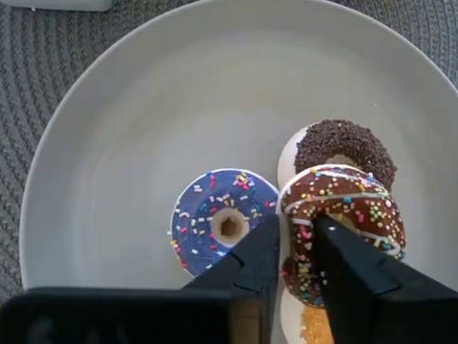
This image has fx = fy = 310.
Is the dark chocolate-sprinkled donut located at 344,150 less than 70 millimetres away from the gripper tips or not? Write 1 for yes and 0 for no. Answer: 1
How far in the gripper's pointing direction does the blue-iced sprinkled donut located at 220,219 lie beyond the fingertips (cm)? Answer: 1.4 centimetres in the pointing direction.
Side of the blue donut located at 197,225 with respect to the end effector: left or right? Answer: I'm going with left.
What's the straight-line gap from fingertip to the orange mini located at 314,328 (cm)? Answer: Around 3.7 centimetres, I'd say.
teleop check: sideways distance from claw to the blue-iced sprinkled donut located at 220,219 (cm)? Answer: 2.6 centimetres to the left, approximately.
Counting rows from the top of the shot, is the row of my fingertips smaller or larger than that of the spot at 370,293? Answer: The row number is smaller for the fingertips.
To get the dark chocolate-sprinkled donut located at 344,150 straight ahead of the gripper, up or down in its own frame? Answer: The gripper should go up.
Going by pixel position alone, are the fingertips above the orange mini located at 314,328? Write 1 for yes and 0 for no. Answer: 1.
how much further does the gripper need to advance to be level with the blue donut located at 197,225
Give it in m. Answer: Estimated 0.010 metres.
